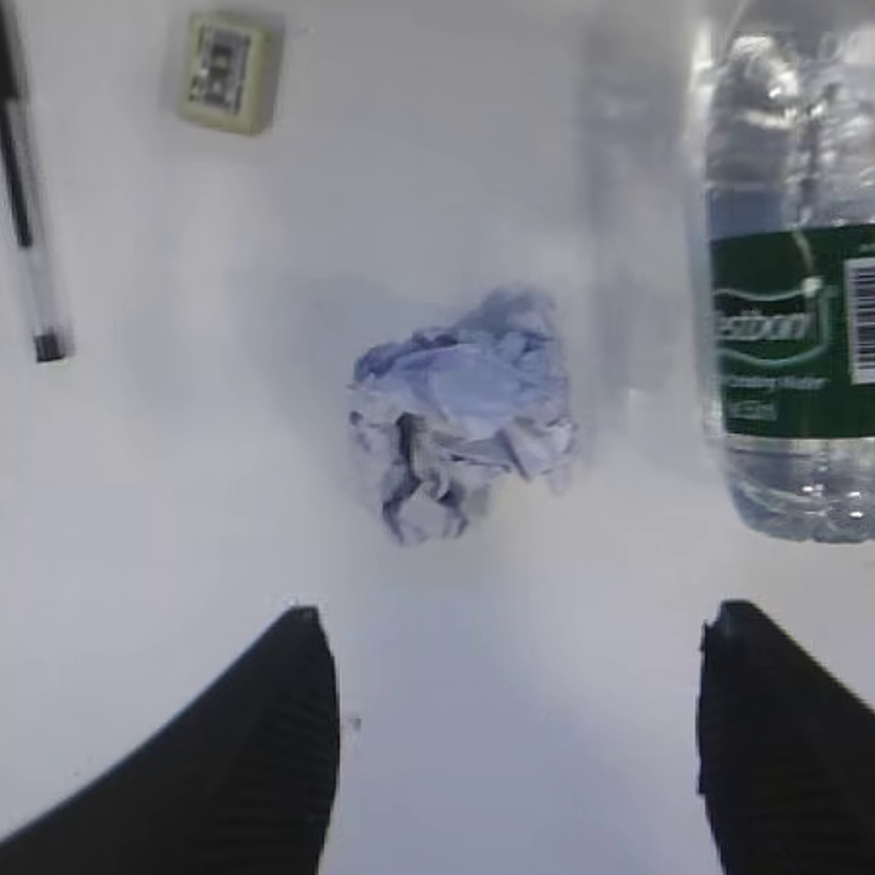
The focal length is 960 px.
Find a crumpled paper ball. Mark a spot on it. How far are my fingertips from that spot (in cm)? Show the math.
Where the fingertips would meet: at (511, 633), depth ≈ 12.1 cm
Crumpled paper ball: at (461, 411), depth ≈ 23.7 cm
Ahead = object depth - fingertip depth = 23.7 - 12.1 = 11.6 cm
Right of the fingertips ≈ -1.3 cm
Down from the fingertips ≈ -3.1 cm
Straight-line distance = sqrt(ahead^2 + right^2 + down^2) = sqrt(11.6^2 + (-1.3)^2 + (-3.1)^2) = 12.1 cm
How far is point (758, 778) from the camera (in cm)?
9.5
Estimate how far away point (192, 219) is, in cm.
30.5
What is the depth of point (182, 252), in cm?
30.6
